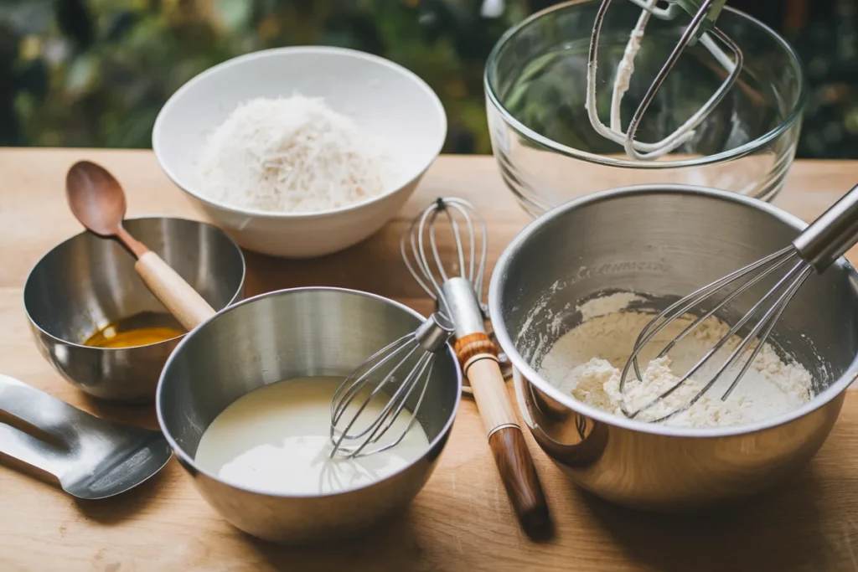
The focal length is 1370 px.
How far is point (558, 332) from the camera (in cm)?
92.4
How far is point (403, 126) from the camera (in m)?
1.110
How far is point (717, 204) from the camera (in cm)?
89.3
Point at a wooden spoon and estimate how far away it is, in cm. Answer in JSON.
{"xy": [108, 219], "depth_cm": 97.2}
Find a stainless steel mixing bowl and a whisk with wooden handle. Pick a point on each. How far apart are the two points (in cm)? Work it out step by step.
Stainless steel mixing bowl: pixel (284, 357), depth ≈ 89.5 cm
Whisk with wooden handle: pixel (477, 345), depth ≈ 88.7 cm
Difference across the image ≈ 12.7 cm
Depth difference = 89.5 − 88.7 = 0.8 cm
Distance = √(difference across the image² + depth difference²) = √(12.7² + 0.8²) = 12.7 cm
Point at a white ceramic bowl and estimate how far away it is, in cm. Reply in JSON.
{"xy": [340, 90], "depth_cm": 113.5}
